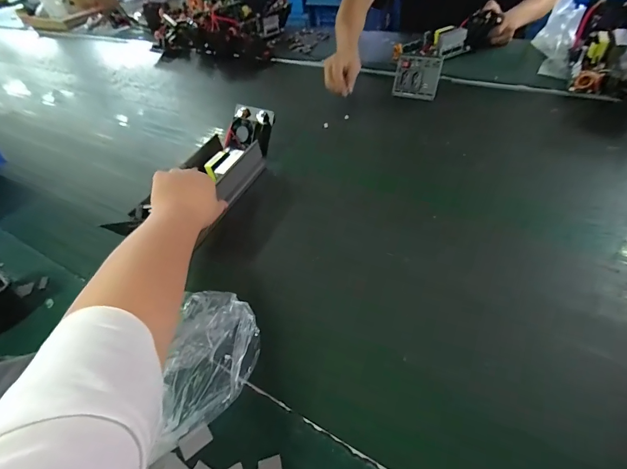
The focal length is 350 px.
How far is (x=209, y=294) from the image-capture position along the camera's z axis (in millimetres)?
440

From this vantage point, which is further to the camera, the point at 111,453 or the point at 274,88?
the point at 274,88

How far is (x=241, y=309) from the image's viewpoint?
44.4 centimetres

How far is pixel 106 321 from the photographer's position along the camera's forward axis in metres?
0.266

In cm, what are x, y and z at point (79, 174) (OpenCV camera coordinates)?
(-54.0, -13.9, 82.2)

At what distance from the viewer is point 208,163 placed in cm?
63.7

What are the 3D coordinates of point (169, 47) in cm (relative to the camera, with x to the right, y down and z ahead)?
(-50.8, -66.1, 126.0)

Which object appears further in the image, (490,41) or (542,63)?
(490,41)

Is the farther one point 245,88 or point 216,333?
point 245,88

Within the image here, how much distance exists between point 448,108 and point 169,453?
87.1 centimetres

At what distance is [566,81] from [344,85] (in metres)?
0.488

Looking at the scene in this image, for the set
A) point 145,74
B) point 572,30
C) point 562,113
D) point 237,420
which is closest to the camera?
point 237,420

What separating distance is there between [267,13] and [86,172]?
78.8cm

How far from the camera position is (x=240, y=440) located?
0.360 metres

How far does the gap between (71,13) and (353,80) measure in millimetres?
1808

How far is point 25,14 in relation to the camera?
1.858 metres

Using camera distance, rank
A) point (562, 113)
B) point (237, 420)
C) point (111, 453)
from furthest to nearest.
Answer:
point (562, 113)
point (237, 420)
point (111, 453)

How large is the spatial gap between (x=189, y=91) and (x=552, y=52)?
953mm

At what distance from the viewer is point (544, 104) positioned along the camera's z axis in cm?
76.5

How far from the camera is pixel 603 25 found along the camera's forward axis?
0.799 metres

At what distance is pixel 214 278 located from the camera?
0.555 meters

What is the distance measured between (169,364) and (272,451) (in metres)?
0.145

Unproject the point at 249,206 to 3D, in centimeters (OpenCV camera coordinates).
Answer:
(-11.4, -5.0, 62.6)
